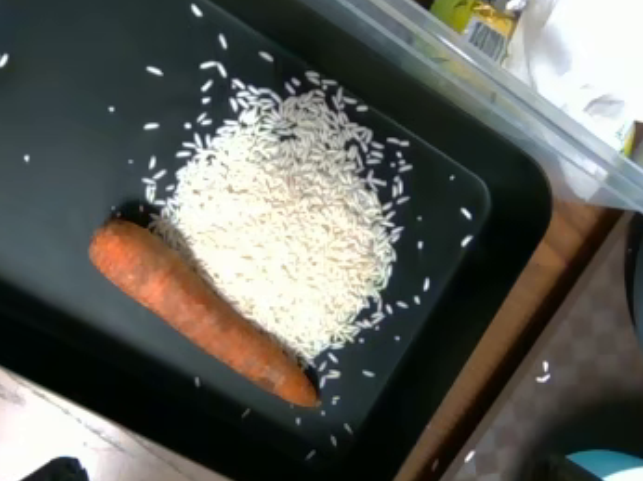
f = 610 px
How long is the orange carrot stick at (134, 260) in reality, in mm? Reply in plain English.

Tip to tip, the orange carrot stick at (134, 260) measures about 125mm.

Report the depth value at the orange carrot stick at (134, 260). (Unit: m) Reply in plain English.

From the lens, the orange carrot stick at (134, 260) is about 0.252m away.

